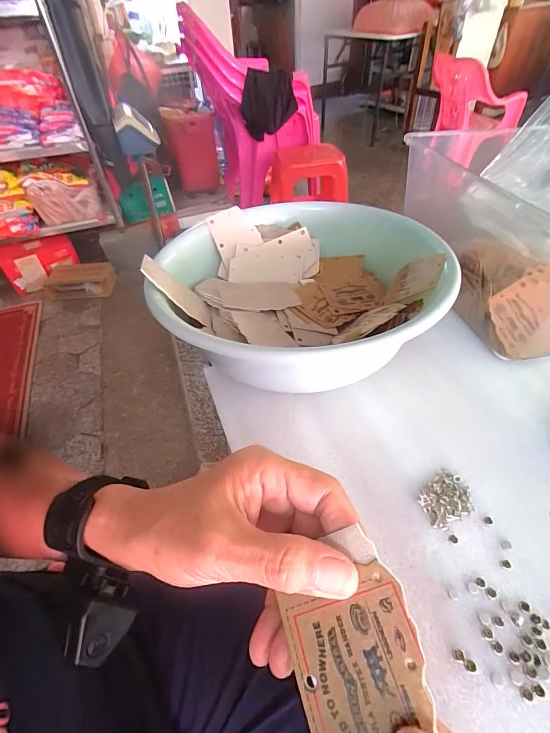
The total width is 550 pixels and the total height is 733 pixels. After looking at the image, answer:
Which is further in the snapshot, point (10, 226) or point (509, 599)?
point (10, 226)

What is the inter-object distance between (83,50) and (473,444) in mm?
2100

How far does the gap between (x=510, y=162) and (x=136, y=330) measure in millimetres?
1490

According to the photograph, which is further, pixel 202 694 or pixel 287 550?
pixel 202 694

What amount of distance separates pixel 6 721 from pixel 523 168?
691 mm

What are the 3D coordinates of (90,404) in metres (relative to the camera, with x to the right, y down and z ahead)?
(-0.701, 0.145, 1.354)

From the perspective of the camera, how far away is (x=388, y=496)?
288 millimetres

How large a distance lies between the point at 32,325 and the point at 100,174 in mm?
801

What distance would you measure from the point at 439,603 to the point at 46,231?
7.098 ft

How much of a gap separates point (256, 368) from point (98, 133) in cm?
178.6

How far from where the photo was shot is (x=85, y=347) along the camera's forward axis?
5.152ft

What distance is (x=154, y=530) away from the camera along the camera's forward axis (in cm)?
17.7

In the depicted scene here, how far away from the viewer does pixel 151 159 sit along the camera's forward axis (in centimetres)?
184.8

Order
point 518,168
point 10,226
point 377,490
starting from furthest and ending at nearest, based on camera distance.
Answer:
1. point 10,226
2. point 518,168
3. point 377,490

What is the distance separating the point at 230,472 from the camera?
18.2 cm

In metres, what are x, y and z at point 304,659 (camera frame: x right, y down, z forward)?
(0.012, 0.125, 0.152)

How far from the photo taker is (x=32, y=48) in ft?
5.710

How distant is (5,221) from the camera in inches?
64.20

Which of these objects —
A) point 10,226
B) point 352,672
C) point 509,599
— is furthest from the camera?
point 10,226

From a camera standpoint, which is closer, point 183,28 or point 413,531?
point 413,531

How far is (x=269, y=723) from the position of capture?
1.082 ft

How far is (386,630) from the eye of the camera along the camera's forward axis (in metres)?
0.145

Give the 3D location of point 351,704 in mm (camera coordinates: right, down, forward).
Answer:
(30, 133, 140)
